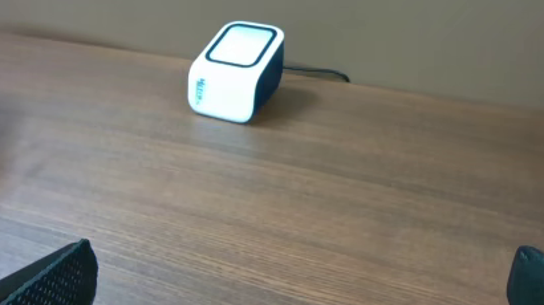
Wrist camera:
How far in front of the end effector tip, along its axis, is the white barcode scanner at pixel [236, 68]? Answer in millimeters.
405 millimeters in the pointing direction.

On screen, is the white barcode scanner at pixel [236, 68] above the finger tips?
Yes.

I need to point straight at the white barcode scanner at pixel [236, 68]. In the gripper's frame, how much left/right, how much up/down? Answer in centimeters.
Aligning the claw with the white barcode scanner at pixel [236, 68] in the end effector's frame takes 8 centimeters to the left and 10 centimeters down.

